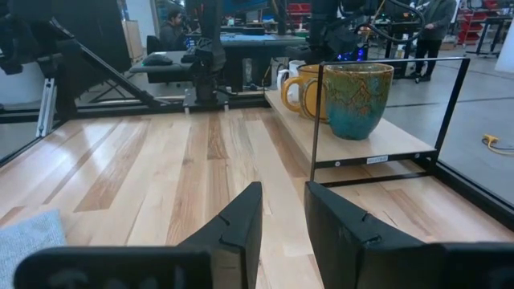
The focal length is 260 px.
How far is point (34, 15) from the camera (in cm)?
57.8
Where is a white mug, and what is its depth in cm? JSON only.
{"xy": [293, 92], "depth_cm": 54.4}
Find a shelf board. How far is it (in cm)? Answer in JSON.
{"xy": [389, 140], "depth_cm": 43.4}
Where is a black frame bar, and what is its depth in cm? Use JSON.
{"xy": [430, 155], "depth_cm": 40.6}
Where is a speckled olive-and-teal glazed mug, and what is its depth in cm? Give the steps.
Location: (357, 83)
Edges: (358, 64), (358, 140)
Size in pixels = 140 - 64 = 76 px
Real size ≈ 12.2 cm
Depth = focal length × real size / size in pixels = 260 × 12.2 / 76 = 41.7 cm
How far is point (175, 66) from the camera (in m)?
1.03
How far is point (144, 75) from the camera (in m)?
1.05
